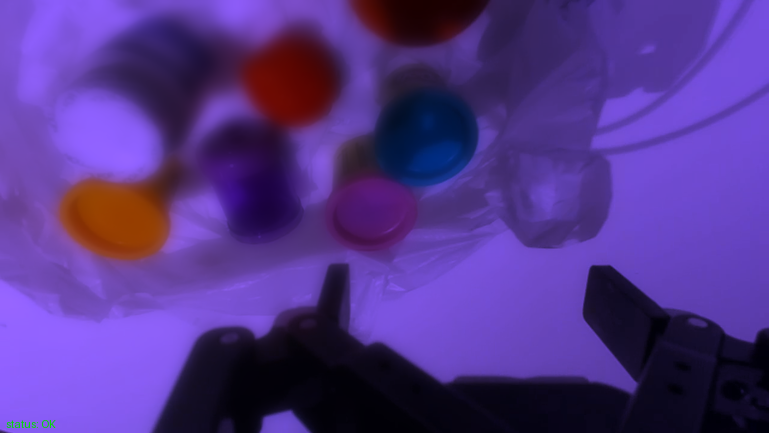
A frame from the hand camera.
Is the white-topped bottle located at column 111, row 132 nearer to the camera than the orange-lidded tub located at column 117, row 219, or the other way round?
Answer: The white-topped bottle
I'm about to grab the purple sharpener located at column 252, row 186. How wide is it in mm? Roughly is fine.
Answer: 40 millimeters
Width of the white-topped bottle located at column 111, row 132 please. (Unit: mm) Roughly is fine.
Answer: 48 millimeters
